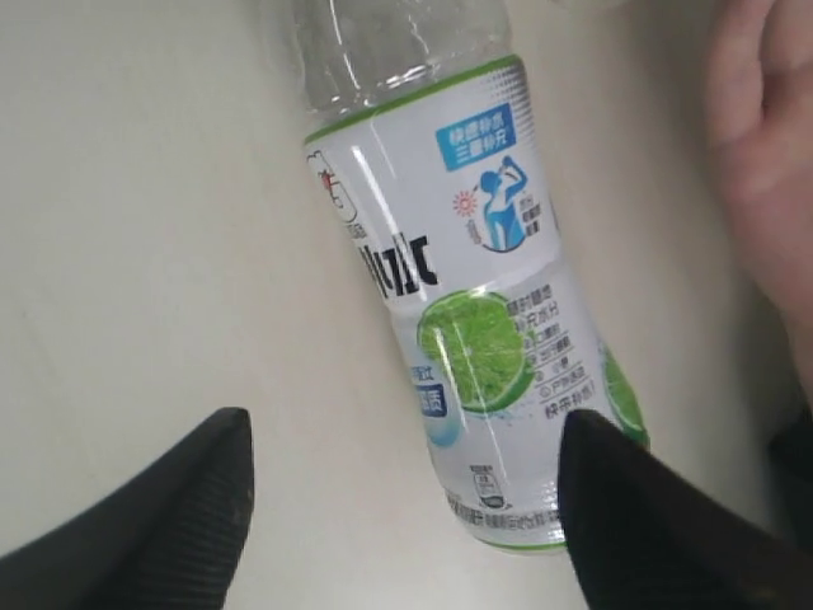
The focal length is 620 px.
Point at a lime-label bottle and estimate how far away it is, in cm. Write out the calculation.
Location: (470, 318)
Opposite edges: (376, 287), (556, 226)
Apparent span = √((556 − 376)² + (287 − 226)²) = 190 px
Real span ≈ 5.6 cm
Depth = focal length × real span ÷ apparent span = 620 × 5.6 ÷ 190 = 18.3 cm
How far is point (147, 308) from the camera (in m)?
0.218
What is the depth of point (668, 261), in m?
0.253
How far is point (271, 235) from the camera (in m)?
0.222
